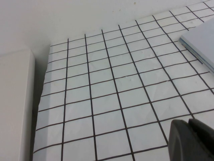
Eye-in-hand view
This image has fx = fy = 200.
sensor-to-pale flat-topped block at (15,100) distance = 0.41 meters.
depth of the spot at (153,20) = 0.55 meters.
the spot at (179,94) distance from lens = 0.34 meters.
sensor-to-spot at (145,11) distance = 0.57 meters.
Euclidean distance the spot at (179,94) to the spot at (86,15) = 0.33 meters.
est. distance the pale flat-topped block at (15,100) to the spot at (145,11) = 0.41 meters.
